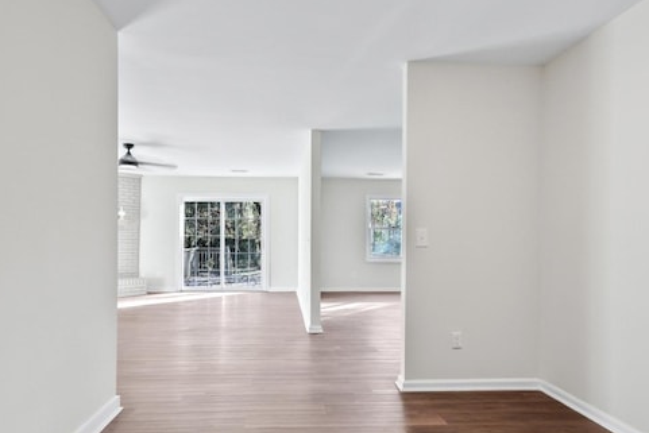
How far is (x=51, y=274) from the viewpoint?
165 centimetres

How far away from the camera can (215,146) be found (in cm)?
541

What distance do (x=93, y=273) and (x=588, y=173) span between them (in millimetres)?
2967

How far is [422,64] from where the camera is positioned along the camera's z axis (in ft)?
9.54

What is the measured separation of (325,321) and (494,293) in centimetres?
281

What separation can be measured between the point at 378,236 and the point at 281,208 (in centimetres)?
222

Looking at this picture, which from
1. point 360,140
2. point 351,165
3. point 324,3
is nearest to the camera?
point 324,3

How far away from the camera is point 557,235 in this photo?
2733 millimetres

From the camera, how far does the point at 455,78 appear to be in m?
2.93

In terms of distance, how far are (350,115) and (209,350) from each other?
109 inches

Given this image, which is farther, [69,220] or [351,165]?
[351,165]

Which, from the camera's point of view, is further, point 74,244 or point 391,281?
point 391,281

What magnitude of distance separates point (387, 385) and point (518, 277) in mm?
1240

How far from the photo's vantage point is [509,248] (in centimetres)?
288

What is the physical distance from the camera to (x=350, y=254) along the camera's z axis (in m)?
8.56

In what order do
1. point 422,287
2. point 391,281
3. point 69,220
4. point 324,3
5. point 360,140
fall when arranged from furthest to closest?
point 391,281, point 360,140, point 422,287, point 324,3, point 69,220

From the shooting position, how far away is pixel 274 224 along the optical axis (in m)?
8.24

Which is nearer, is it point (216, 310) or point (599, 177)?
point (599, 177)

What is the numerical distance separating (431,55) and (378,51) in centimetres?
40

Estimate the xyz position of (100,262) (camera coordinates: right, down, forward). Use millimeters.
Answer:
(-1258, 260, 2115)

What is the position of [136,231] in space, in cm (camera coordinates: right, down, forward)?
(-380, 31, 770)

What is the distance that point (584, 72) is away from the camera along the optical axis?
2.58 meters

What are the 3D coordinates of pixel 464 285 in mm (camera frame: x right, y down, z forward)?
(1005, 502, 2829)
